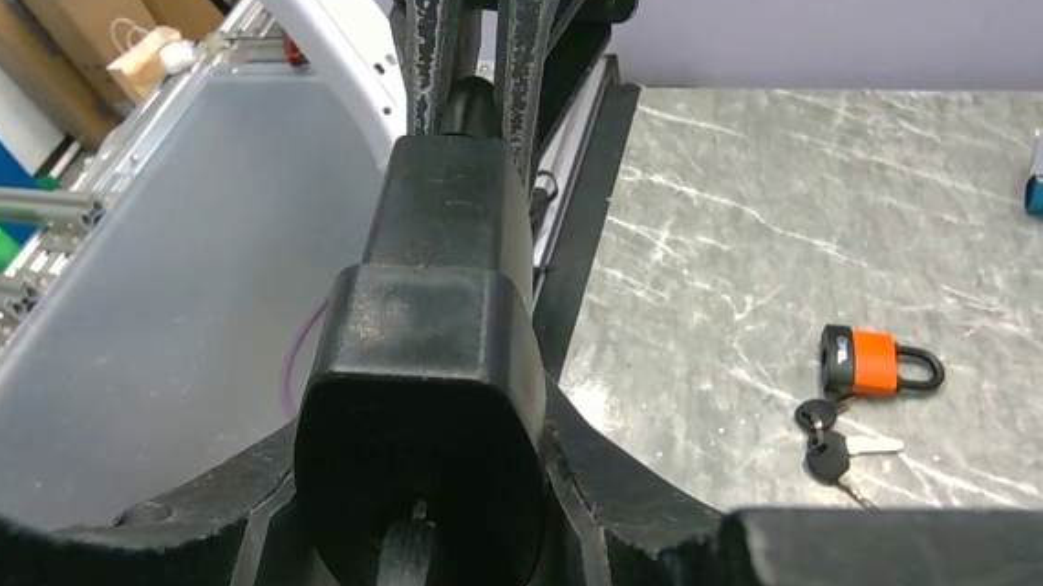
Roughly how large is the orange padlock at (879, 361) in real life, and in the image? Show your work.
True span ~ 7.5 cm
Edges: (820, 361), (939, 361)
Span in pixels = 939 - 820 = 119 px
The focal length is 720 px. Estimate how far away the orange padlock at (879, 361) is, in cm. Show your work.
Depth = focal length * true span / span in pixels = 720 * 7.5 / 119 = 45.4 cm
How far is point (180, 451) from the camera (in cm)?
57.2
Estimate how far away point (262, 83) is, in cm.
87.6
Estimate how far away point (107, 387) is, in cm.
63.4
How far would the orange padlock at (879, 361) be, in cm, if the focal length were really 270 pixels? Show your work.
Depth = focal length * true span / span in pixels = 270 * 7.5 / 119 = 17.0 cm
